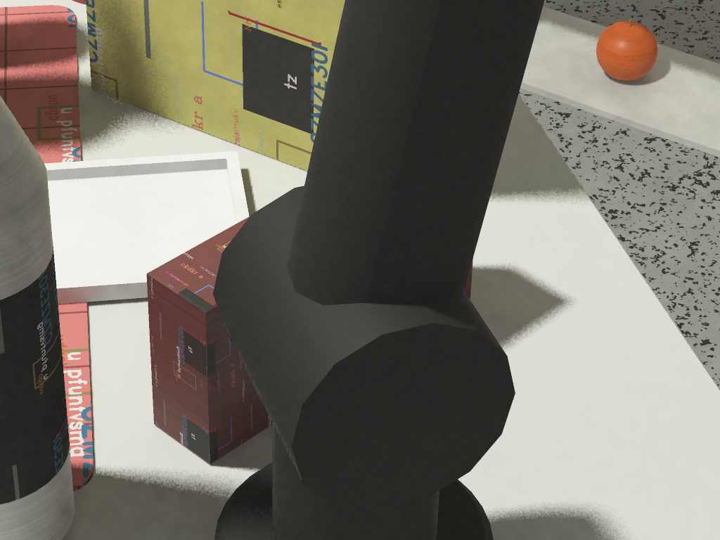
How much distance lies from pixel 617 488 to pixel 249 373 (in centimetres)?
22.5

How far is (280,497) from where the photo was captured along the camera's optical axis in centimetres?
87.9

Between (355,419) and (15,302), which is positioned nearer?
(355,419)

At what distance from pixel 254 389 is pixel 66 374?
0.354 ft

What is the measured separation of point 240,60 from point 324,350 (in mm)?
418

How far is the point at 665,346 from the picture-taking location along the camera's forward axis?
1.07 meters

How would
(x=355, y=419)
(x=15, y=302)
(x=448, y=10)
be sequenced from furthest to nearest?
(x=15, y=302) > (x=355, y=419) > (x=448, y=10)

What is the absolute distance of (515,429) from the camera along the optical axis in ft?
3.35

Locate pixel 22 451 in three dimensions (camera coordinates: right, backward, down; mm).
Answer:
(-145, -901, 78)

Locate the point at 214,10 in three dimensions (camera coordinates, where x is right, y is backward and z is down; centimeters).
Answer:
(-8.1, -116.7, -14.4)

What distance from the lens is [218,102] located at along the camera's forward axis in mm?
1203

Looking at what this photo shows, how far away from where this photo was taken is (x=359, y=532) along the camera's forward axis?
0.86 m

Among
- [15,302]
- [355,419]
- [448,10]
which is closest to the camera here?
[448,10]

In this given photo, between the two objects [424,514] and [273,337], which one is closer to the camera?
[273,337]

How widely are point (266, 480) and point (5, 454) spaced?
118mm

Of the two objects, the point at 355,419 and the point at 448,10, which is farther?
the point at 355,419

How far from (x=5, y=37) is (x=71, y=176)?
0.17m

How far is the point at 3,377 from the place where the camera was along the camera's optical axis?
0.87 metres

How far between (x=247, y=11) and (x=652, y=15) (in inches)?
77.92

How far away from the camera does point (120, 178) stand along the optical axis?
1.18 meters

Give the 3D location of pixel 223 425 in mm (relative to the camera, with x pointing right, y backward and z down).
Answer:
(-64, -990, 74)

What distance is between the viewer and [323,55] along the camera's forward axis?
1.14 metres

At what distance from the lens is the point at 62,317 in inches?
42.51
